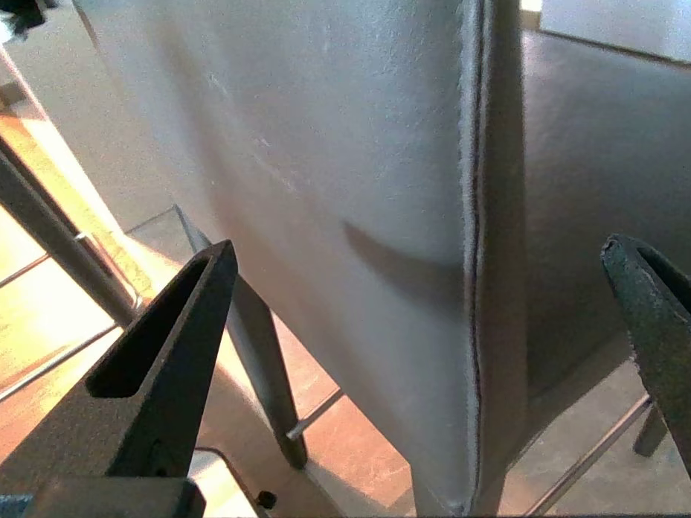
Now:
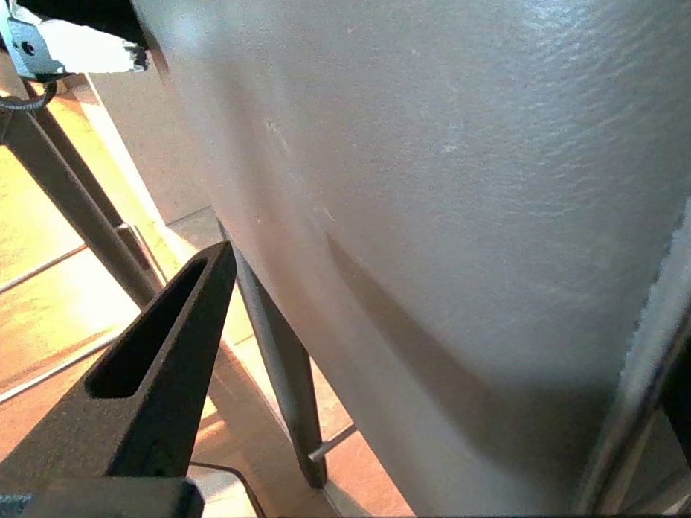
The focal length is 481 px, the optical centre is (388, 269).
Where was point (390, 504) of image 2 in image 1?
[370, 471]
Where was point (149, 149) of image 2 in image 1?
[99, 158]
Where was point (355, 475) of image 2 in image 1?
[334, 451]
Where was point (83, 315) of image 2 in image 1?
[47, 328]
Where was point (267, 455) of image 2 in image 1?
[246, 441]
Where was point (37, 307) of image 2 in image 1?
out of view
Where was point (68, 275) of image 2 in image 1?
[25, 291]
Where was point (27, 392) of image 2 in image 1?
out of view
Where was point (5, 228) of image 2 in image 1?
out of view
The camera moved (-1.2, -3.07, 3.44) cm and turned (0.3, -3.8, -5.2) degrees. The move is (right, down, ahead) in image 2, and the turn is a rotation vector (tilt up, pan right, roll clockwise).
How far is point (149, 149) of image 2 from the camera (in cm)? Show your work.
Same point in image 1: (99, 158)
Lens distortion: small
Without the rotation = (99, 158) rotated by (-0.3, 3.8, 5.2) degrees = (152, 141)
Disparity in y = 141 - 149 = -8 px, too small to triangulate
Depth ≈ 116.1 cm
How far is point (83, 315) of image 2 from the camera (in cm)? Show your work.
Same point in image 1: (47, 328)
Lens distortion: small
Without the rotation = (47, 328) rotated by (-0.3, 3.8, 5.2) degrees = (89, 300)
Disparity in y = 300 - 315 = -15 px
Pixels from centre = 300 - 269 = 31 px
Depth = (focal length · move down - pixels from centre · move ahead) / disparity = (481 · (-3.07) - 31 · 3.44) / (-15) = (-1476.67 - 106.64) / (-15) = -1583.31 / (-15) = 105.6 cm
